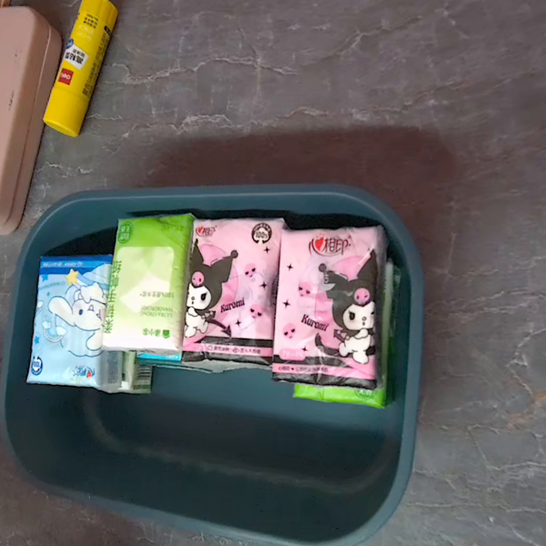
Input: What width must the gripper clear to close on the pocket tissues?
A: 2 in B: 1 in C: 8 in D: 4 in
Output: A
